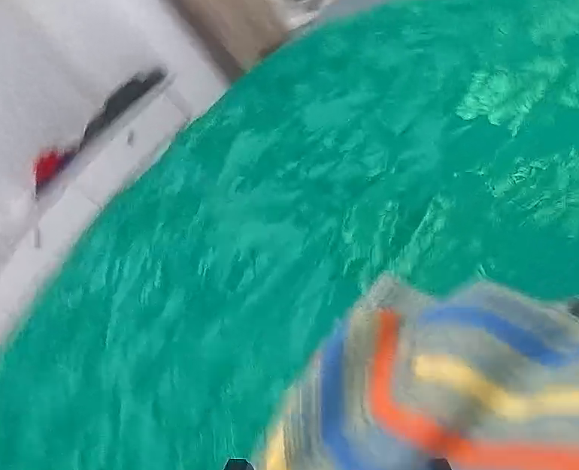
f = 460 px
- How far from the camera would you say pixel 183,109 is (centimeters)?
- 218.0 centimeters
- Determine whether pixel 428,43 is located at a distance greater than 100 centimeters from the camera.
- no
- If I drew a straight line from pixel 159,19 to pixel 428,43, how long would it be (centimeters)?
- 191.8 centimeters
- Between pixel 88,372 and pixel 159,19, what's closest to the camera?
- pixel 88,372
